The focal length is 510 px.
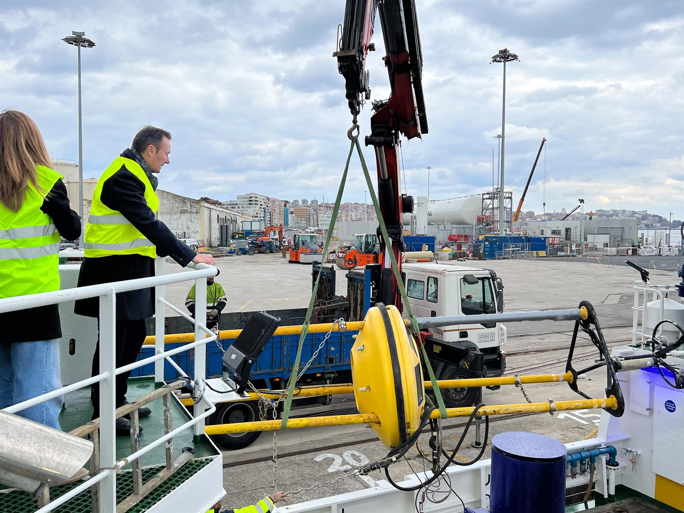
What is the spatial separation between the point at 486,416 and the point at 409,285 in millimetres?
5596

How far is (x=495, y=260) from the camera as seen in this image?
4659cm

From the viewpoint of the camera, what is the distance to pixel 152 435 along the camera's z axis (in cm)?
307

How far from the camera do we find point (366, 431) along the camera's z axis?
7639mm

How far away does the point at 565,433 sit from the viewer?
769 centimetres

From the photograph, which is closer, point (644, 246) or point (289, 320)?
point (289, 320)

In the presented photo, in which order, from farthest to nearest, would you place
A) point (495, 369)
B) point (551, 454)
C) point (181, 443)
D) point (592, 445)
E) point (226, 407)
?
1. point (495, 369)
2. point (226, 407)
3. point (592, 445)
4. point (551, 454)
5. point (181, 443)

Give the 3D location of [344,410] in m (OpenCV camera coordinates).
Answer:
(0.04, 2.53, 8.41)

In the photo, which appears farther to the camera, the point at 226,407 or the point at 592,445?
the point at 226,407

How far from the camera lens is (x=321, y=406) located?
859 cm

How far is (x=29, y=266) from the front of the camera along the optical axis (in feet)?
7.46

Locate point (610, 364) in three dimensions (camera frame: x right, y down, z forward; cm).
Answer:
(227, 92, 439)

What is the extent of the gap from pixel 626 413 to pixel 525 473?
99.0 inches

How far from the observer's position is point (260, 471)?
6292mm

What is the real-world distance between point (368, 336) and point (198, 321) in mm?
1054

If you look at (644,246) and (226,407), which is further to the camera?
(644,246)

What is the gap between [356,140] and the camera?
3847mm

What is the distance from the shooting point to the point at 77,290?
6.11 ft

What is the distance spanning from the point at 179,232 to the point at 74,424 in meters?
54.7

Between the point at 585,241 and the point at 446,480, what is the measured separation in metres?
69.1

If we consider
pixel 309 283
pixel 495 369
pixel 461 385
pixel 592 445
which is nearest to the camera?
pixel 461 385

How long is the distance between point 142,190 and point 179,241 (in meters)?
0.36

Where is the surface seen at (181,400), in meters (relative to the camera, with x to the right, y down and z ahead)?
(-1.37, 1.23, 4.32)
